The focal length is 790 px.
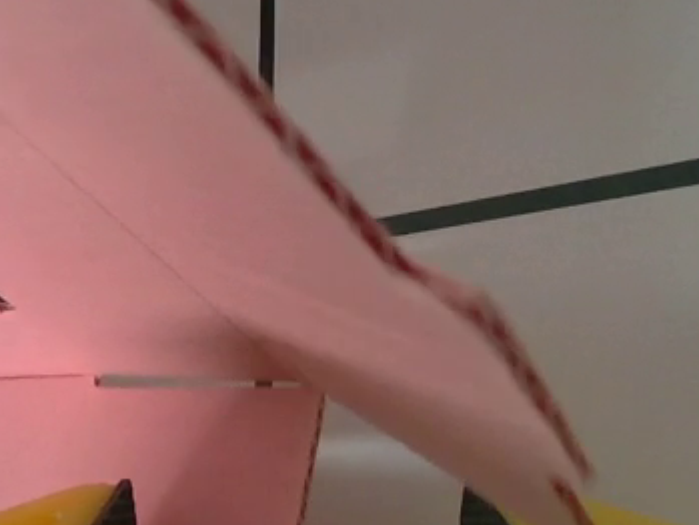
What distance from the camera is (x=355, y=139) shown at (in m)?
0.153

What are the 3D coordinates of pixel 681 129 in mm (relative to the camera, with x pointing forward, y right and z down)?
(124, 50, -20)

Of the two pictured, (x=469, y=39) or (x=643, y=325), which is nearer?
(x=643, y=325)

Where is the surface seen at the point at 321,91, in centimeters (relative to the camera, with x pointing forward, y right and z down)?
(16.0, -0.6, -3.5)

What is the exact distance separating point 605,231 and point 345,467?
59 millimetres

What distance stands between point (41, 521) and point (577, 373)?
3.16 inches

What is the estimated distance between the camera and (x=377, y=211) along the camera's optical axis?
0.481 feet

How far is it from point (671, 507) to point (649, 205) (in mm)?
44

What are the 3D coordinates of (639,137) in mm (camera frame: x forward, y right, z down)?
(127, 45, -20)

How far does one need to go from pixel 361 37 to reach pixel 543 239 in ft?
0.187

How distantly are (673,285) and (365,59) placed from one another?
0.235 ft

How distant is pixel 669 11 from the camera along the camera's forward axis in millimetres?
129

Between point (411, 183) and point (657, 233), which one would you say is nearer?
point (657, 233)

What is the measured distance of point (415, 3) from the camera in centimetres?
15.3

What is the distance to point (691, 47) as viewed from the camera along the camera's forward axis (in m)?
0.126

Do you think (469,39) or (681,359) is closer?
(681,359)

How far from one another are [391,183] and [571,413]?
0.168 ft

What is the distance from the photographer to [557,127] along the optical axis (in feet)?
0.438

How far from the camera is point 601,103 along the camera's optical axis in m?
0.131

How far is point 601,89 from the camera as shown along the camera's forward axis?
0.431ft

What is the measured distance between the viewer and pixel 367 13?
158mm
